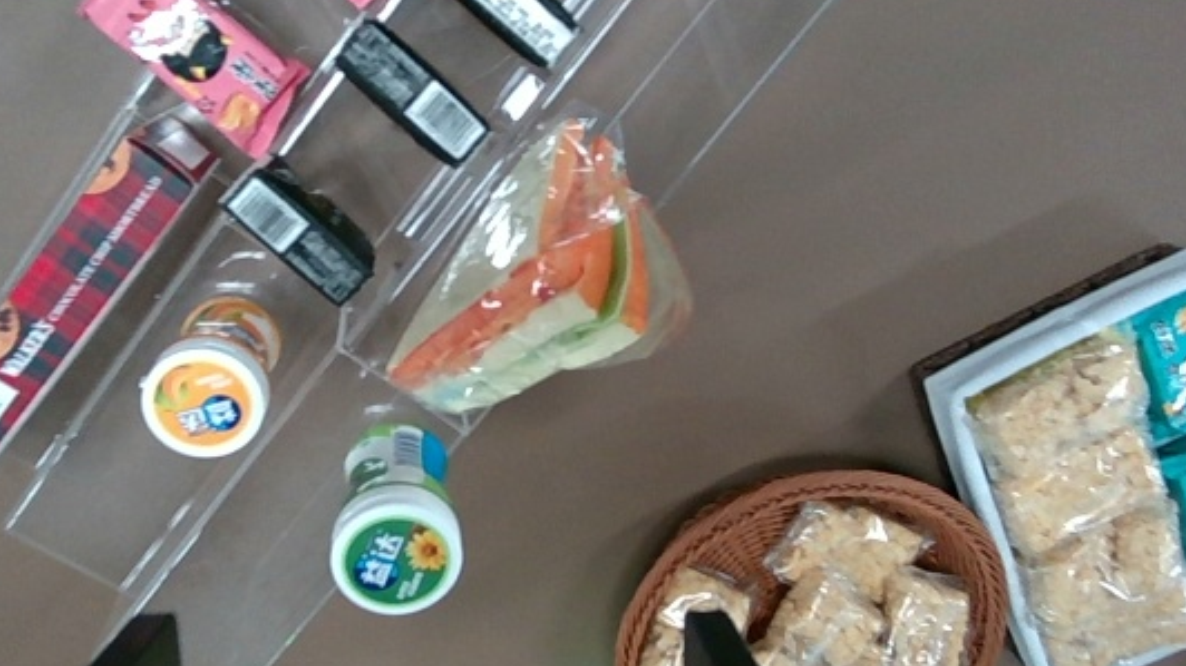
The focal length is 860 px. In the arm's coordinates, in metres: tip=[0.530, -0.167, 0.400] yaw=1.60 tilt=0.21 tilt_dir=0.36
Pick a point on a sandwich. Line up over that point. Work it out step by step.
Sandwich: pixel (538, 281)
Spot straight below the gripper: (434, 258)
Offset right in the image: about 0.038 m
Offset up in the image: about 0.014 m (as if seen from straight overhead; perspective puts the point's pixel below the landing spot)
Image right, in the arm's axes = (cos(yaw), sin(yaw)) = (cos(1.60), sin(1.60)) = (-0.029, 1.000)
Image up, in the arm's axes = (-sin(yaw), cos(yaw)) = (-1.000, -0.029)
Move = offset right * image right + offset up * image up = 0.038 * (-0.029, 1.000) + 0.014 * (-1.000, -0.029) = (-0.015, 0.038) m
New position = tip + move = (0.530, -0.167) + (-0.015, 0.038) = (0.515, -0.129) m
Length of the move = sqrt((-0.015)^2 + 0.038^2) = 0.041 m
Already lined up (within 0.02 m)? 0.041 >= 0.02, so no
